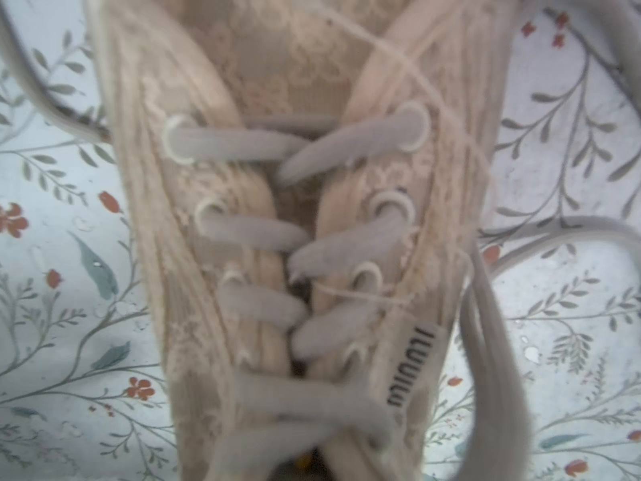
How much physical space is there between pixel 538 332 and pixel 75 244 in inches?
8.29

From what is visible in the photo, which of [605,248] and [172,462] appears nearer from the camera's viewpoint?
[605,248]

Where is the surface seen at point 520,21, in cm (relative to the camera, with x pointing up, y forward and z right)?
(6.6, 9.0, 6.4)

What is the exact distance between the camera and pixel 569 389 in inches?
5.51

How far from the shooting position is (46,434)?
5.86 inches

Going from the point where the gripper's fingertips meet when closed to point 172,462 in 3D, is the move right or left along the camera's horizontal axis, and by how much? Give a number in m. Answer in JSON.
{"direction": "left", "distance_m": 0.082}

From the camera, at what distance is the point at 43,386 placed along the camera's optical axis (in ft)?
0.45

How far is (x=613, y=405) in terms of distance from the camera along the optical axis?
0.14m

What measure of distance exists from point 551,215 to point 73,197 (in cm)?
19.4

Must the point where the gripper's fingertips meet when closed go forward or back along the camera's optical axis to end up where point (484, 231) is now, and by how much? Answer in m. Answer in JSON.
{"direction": "forward", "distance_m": 0.017}

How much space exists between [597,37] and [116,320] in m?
0.21

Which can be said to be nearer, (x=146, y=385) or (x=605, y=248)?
(x=605, y=248)

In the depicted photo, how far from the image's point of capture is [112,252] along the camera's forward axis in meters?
0.11

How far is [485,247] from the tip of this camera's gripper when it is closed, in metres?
0.09

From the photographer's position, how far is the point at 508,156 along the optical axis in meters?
0.10

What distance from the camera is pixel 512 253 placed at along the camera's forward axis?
11.6 cm

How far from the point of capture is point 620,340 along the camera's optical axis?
0.430ft

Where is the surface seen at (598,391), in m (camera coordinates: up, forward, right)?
(-0.067, 0.141, 0.133)

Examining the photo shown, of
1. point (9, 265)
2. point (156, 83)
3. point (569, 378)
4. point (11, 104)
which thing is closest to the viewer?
point (156, 83)

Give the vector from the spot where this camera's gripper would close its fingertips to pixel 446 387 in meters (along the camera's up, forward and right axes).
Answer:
(-0.018, 0.043, 0.068)

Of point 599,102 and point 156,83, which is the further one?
point 599,102

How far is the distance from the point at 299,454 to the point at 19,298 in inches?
6.06

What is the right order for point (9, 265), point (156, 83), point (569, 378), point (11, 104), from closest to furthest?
point (156, 83) → point (11, 104) → point (9, 265) → point (569, 378)

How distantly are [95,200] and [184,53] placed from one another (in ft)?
0.27

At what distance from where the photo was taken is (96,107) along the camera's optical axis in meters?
0.09

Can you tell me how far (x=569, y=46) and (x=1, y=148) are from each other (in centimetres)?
21.2

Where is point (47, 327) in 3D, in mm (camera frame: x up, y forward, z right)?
(-41, 125, -137)
